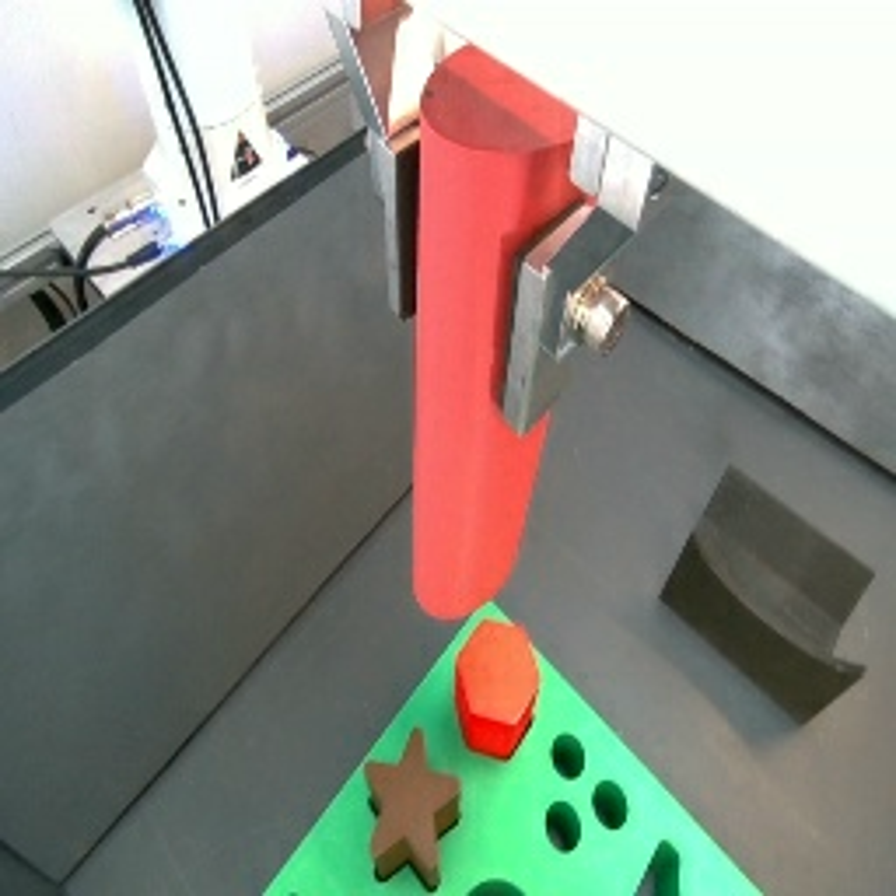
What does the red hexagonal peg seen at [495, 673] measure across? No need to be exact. Around 0.05 m.
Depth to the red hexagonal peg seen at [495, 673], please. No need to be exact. Around 0.32 m.
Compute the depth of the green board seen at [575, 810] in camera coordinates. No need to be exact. Around 0.33 m.
